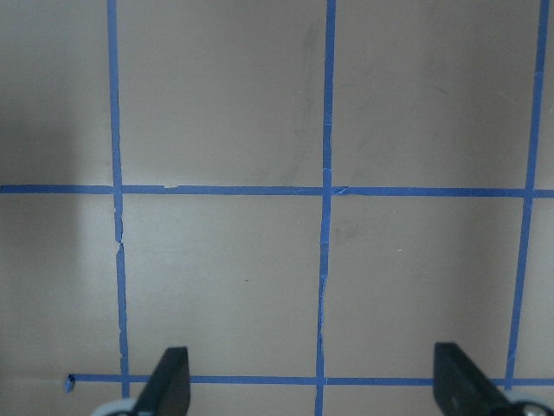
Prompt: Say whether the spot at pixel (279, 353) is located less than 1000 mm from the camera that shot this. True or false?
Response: True

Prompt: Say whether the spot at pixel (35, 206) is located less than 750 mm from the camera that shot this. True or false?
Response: True

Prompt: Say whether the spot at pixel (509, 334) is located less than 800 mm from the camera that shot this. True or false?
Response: True

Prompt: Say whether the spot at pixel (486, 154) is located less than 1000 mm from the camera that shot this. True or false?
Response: True

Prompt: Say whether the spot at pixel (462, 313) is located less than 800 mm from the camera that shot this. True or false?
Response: True

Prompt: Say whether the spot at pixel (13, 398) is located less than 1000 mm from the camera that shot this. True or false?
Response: True

